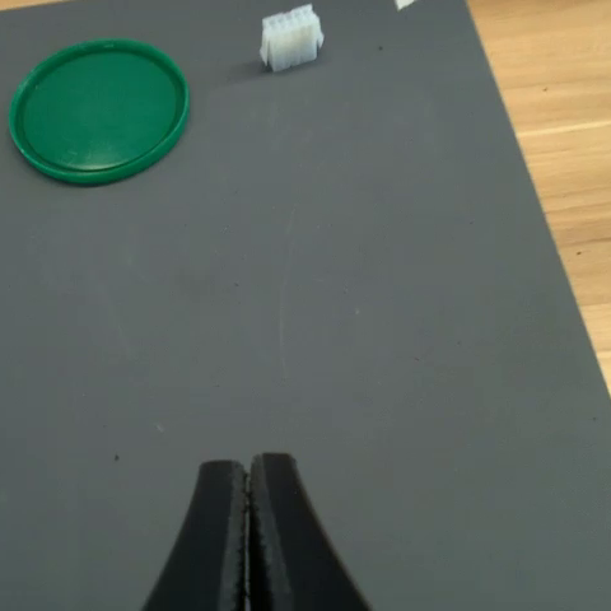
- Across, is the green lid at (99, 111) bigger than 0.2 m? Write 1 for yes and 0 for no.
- 0
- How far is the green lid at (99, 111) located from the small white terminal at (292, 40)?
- roughly 0.098 m
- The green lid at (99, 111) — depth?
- roughly 0.379 m
